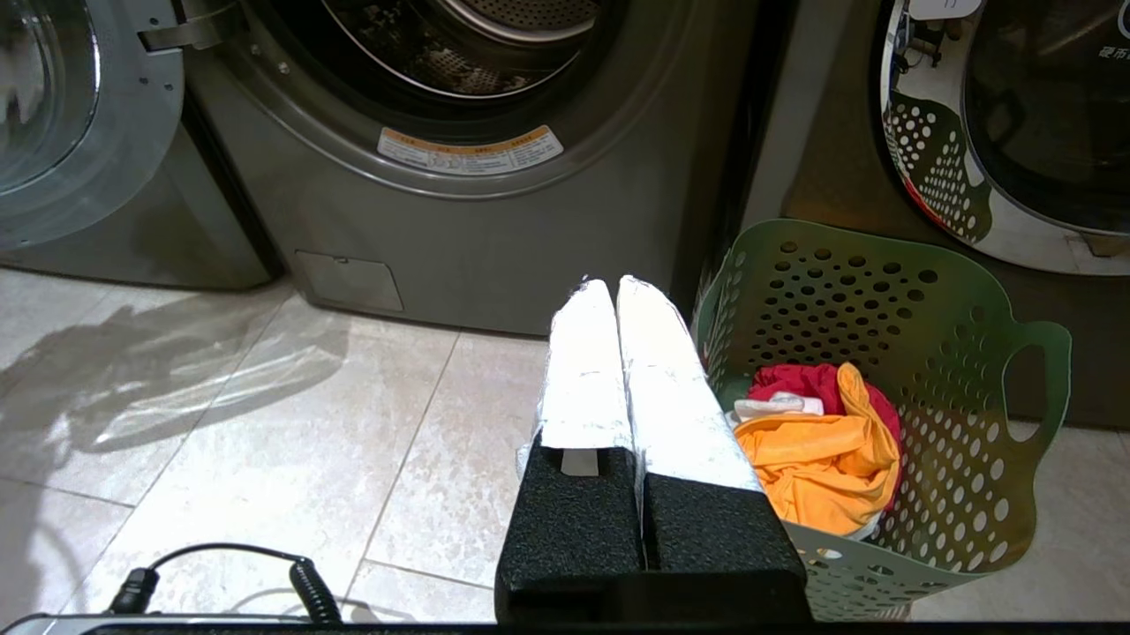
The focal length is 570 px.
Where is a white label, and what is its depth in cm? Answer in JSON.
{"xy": [500, 157], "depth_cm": 74.7}
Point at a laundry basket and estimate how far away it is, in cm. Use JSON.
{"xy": [825, 294], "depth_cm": 73.7}
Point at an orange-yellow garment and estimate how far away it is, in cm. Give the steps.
Pixel: (822, 457)
Opposite edges: (802, 413), (862, 526)
Apparent size = sqrt((862 - 802)**2 + (526 - 413)**2) = 128 px
Actual size ~ 13.8 cm
Distance from the camera = focal length * actual size / apparent size = 570 * 13.8 / 128 = 61.5 cm
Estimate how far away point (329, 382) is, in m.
0.940
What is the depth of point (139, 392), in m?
0.936
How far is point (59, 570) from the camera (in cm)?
75.2
